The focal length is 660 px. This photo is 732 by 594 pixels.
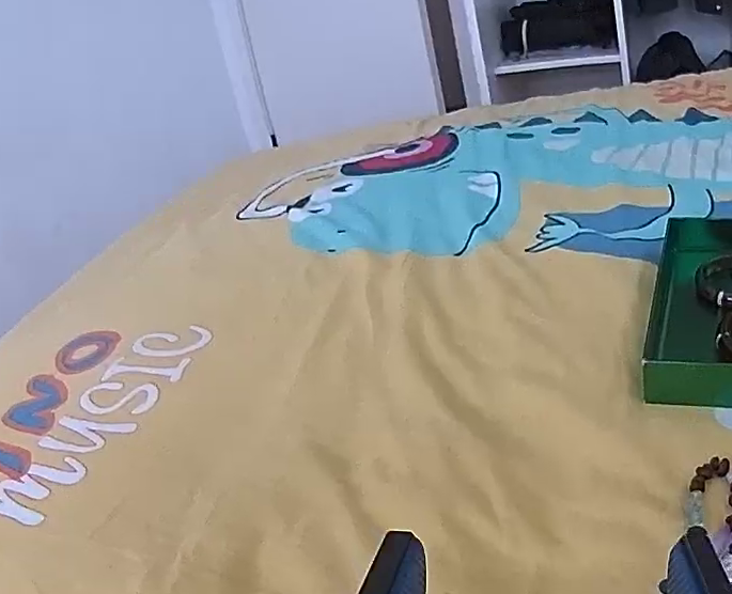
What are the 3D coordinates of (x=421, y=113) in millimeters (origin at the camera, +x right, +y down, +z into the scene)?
(169, -632, 2219)

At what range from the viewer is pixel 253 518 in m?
0.411

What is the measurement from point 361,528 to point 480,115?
99.1 centimetres

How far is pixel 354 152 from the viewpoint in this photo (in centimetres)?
118.2

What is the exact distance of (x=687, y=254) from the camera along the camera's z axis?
53.6 cm

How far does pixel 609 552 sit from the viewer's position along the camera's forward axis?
31.2 centimetres

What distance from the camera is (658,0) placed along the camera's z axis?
5.181 feet

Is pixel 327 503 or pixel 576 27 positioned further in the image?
pixel 576 27

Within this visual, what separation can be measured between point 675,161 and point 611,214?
171 mm

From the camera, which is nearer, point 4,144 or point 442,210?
point 442,210

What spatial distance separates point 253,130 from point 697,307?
2457mm

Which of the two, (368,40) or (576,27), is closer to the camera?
(576,27)

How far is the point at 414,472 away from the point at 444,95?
1.933 meters

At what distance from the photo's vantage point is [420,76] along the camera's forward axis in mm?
2143

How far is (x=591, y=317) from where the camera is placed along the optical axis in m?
0.494

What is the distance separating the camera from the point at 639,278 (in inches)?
20.63

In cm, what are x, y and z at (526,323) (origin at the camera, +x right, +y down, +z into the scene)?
(12.7, 2.0, 51.2)
